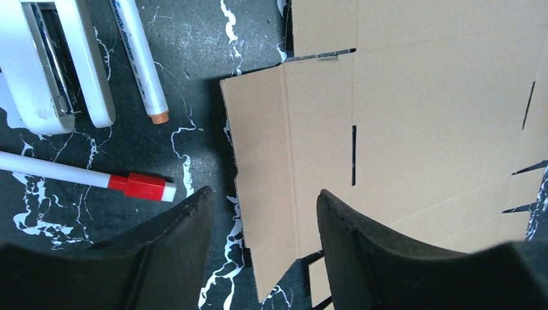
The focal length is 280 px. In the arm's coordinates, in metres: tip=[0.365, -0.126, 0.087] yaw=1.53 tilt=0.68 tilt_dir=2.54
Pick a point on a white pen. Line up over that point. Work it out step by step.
White pen: pixel (143, 81)
Spot straight below the gripper: (229, 154)
Error right in the picture: about -0.053 m
Error up in the picture: about 0.055 m
Picture right, in the arm's axes = (cos(yaw), sin(yaw)) = (cos(1.53), sin(1.53)) = (0.041, 0.999)
Picture up, in the arm's axes = (-sin(yaw), cos(yaw)) = (-0.999, 0.041)
Move = error right * picture right + error up * picture up = -0.053 * (0.041, 0.999) + 0.055 * (-0.999, 0.041) = (-0.057, -0.051) m
Goal = tip + move = (0.365, -0.126) + (-0.057, -0.051) = (0.308, -0.177) m
Distance to move = sqrt((-0.057)^2 + (-0.051)^2) = 0.076 m
Lined up before moving (within 0.02 m)? 0.076 >= 0.02, so no
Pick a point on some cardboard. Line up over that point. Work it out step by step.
Cardboard: pixel (428, 88)
Spot straight below the gripper: (229, 154)
Error right in the picture: about 0.193 m
Error up in the picture: about 0.043 m
Picture right, in the arm's axes = (cos(yaw), sin(yaw)) = (cos(1.53), sin(1.53)) = (0.041, 0.999)
Picture up, in the arm's axes = (-sin(yaw), cos(yaw)) = (-0.999, 0.041)
Move = error right * picture right + error up * picture up = 0.193 * (0.041, 0.999) + 0.043 * (-0.999, 0.041) = (-0.035, 0.195) m
Goal = tip + move = (0.365, -0.126) + (-0.035, 0.195) = (0.330, 0.069) m
Distance to move = sqrt((-0.035)^2 + 0.195^2) = 0.198 m
Lined up before moving (within 0.02 m)? 0.198 >= 0.02, so no
